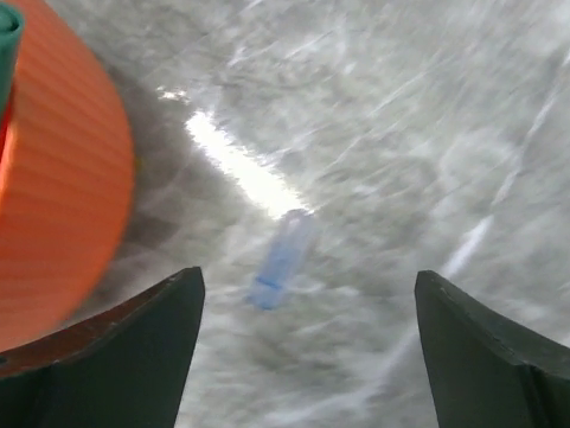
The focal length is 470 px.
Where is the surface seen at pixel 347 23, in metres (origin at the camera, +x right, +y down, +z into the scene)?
(0.028, -0.084, 0.206)

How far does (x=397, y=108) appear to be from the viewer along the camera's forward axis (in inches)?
7.95

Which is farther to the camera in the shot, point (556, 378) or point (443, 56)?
point (443, 56)

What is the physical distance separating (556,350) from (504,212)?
12.7cm

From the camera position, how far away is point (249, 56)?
0.683ft

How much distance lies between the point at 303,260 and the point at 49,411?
137 mm

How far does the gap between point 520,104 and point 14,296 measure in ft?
0.665

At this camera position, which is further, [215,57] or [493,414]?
[215,57]

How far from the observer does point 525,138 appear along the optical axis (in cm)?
19.7

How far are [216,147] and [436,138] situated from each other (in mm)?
97

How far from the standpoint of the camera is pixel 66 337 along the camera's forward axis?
9.4 centimetres

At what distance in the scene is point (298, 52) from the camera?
0.207 meters

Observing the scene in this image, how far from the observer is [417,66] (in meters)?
0.202

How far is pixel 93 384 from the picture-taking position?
3.35 inches

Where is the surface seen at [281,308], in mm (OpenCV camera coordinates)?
(-1, 41, 201)

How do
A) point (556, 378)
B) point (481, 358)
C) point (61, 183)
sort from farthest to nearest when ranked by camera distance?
point (61, 183) → point (481, 358) → point (556, 378)

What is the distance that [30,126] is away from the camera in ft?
0.385

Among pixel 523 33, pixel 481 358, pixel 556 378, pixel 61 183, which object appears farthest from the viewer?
pixel 523 33

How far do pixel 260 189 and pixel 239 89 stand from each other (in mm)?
45

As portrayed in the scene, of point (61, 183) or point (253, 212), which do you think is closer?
point (61, 183)

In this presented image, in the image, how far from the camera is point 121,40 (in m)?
0.213

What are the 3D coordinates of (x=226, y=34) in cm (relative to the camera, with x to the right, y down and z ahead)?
(-2.5, -7.9, 20.9)

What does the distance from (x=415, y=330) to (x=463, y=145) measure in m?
0.083
